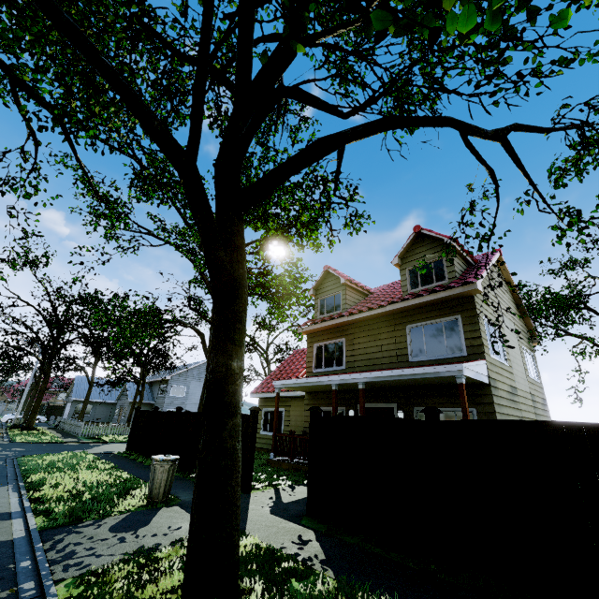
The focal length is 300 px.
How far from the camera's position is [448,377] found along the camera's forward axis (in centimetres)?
841

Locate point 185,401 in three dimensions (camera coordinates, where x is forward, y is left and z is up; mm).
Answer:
(40156, 15247, -13741)

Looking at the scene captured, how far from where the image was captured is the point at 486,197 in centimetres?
888

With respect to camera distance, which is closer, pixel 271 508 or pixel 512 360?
pixel 271 508

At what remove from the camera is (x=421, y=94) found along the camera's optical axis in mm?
11203

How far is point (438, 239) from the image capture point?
38.4 ft

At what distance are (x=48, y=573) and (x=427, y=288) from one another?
11768 mm

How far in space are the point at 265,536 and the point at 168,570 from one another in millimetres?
1748

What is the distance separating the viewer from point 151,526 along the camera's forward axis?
5602 mm

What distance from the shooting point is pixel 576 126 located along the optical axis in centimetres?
726

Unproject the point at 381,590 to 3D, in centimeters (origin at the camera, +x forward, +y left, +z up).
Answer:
(377, -103, -365)

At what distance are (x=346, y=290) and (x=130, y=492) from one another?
11.0 meters

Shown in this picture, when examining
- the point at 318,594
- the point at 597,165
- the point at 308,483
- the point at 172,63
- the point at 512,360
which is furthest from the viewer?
the point at 512,360

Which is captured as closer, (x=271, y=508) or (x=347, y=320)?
(x=271, y=508)

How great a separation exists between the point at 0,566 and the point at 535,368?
18.4 meters

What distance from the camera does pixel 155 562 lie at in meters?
4.24

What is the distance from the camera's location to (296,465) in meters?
11.0

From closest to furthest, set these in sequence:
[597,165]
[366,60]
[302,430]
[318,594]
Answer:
[318,594] < [366,60] < [597,165] < [302,430]

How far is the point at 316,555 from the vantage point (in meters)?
4.66

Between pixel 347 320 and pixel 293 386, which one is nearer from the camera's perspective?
pixel 293 386

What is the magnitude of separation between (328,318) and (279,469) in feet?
21.7

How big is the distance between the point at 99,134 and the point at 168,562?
38.3ft

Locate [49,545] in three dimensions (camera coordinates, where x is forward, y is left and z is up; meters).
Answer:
(4.82, 4.03, -3.95)
